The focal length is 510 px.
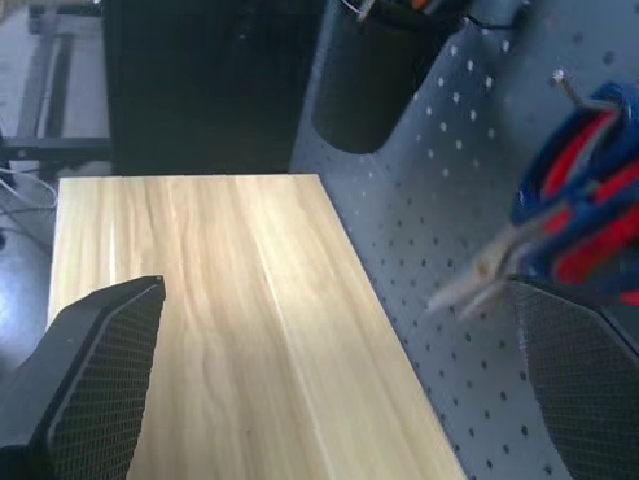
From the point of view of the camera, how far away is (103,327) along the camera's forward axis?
73mm

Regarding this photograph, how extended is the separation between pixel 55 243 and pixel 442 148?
0.353 metres

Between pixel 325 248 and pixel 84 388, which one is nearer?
pixel 84 388

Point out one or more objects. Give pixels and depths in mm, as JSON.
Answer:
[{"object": "blue-handled scissors", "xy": [598, 178], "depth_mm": 220}, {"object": "black cup", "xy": [372, 61], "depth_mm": 314}]

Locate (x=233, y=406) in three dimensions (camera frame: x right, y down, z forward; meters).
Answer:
(-0.064, 0.125, 0.376)

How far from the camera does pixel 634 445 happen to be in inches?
2.79

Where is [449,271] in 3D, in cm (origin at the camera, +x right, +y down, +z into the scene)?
(9.7, 2.4, 39.3)

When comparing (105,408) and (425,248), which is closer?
(105,408)

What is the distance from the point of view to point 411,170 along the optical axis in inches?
17.12

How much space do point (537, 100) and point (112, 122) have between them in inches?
25.02

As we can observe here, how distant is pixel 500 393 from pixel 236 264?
257 mm

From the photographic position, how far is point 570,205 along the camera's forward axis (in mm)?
230

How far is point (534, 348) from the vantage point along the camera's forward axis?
0.320ft

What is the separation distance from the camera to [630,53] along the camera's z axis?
248mm

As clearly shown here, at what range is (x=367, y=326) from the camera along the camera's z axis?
463mm

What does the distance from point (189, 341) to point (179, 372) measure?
3.0 cm

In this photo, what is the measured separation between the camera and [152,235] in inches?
19.33

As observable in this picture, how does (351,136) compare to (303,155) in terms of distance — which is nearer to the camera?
(351,136)
